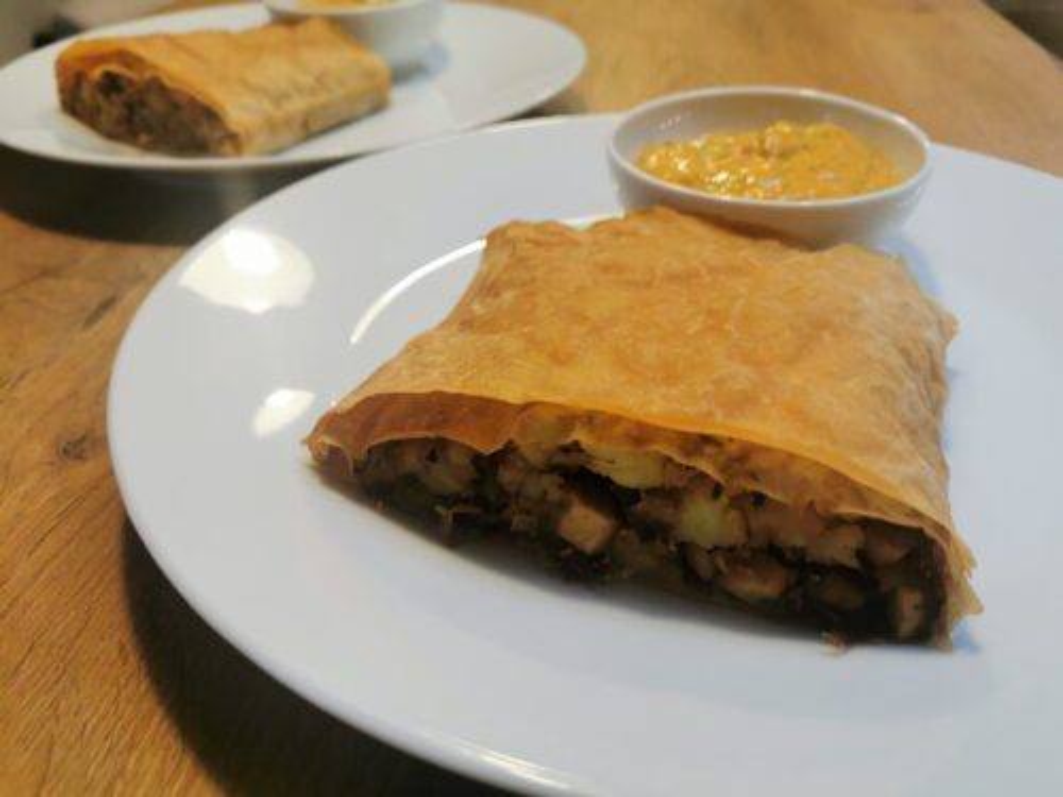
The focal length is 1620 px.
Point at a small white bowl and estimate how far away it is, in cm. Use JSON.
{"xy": [757, 115], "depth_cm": 45.1}
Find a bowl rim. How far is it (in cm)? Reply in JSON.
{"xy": [774, 92], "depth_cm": 44.8}
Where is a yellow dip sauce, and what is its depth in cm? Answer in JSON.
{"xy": [774, 162], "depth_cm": 41.7}
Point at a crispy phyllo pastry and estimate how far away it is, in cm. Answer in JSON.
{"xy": [685, 419], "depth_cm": 32.0}
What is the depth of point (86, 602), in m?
0.336
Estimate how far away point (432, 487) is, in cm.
34.1
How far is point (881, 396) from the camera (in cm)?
33.1
